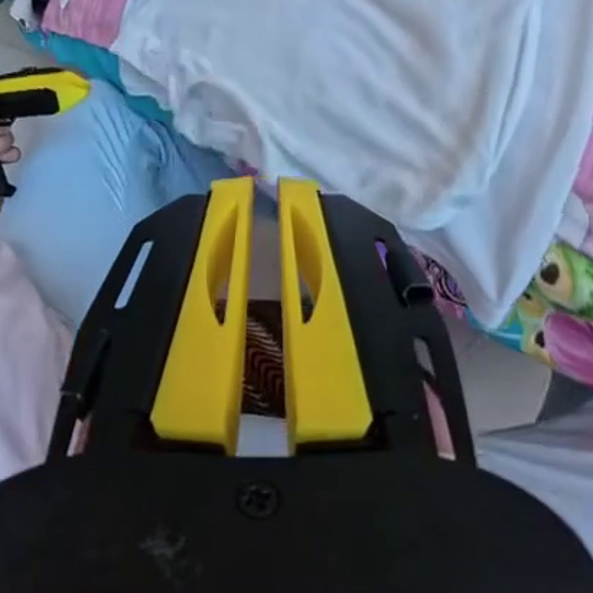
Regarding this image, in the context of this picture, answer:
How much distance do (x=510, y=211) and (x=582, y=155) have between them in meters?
0.04

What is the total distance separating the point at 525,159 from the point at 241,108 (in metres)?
0.18

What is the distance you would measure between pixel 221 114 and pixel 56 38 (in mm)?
506

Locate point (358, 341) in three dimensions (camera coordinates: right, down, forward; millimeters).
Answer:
(12, 9, 78)

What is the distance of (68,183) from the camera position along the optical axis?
35.1 cm

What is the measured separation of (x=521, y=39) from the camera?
5.34 inches

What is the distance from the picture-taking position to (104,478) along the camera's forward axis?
0.05 metres

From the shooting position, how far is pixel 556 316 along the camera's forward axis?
0.587 ft

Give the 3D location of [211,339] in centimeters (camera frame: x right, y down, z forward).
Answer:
(-1.6, 0.8, 7.6)

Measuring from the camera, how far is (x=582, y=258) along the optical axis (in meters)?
0.15

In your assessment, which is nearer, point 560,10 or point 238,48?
point 560,10

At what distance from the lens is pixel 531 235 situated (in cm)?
15.5

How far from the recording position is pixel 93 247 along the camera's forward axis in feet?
1.17

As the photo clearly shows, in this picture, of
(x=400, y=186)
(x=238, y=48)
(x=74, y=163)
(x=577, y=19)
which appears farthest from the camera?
(x=74, y=163)

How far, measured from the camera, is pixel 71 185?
35.2 centimetres

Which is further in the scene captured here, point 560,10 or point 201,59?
point 201,59

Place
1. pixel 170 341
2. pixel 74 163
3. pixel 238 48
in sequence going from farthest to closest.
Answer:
pixel 74 163 > pixel 238 48 > pixel 170 341

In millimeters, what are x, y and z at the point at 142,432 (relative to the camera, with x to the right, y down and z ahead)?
(-25, 24, 64)

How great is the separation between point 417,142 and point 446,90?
0.03 meters

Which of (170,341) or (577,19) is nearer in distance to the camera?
(170,341)

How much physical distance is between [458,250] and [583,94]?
0.09m

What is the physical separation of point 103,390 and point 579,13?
0.682 feet

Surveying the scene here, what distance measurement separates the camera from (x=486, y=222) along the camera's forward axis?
16.9cm
